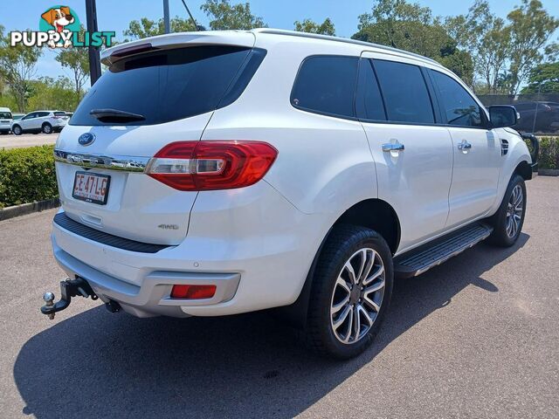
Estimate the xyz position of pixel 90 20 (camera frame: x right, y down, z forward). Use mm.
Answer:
(-3667, -3667, 8383)

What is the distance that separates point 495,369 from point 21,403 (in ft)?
9.06

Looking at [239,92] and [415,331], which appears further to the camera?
[415,331]

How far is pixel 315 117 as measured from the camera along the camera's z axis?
246 cm

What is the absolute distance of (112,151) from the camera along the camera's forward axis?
2277 millimetres

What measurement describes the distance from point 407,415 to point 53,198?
6.68 metres

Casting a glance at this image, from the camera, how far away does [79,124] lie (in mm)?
2748

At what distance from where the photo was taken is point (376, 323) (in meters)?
2.93

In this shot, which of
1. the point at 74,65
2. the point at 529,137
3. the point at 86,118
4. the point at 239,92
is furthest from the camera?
the point at 74,65

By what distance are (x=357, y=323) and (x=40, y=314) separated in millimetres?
2490

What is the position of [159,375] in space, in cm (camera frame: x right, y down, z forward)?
(-73, 101, 263)

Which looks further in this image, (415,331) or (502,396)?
(415,331)

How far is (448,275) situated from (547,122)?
63.6 feet

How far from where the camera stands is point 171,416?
2266 mm

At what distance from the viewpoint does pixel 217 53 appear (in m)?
2.34

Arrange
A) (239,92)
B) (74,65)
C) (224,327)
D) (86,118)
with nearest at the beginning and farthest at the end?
1. (239,92)
2. (86,118)
3. (224,327)
4. (74,65)

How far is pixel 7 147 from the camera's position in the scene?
16.4 metres

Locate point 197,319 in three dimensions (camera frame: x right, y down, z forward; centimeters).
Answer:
(-63, 85, 335)

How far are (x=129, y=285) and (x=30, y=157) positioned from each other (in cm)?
556

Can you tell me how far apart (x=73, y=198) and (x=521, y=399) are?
2.82 metres

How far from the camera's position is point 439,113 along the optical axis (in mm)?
3689

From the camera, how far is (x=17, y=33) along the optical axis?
23891 millimetres

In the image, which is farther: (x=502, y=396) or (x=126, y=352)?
(x=126, y=352)
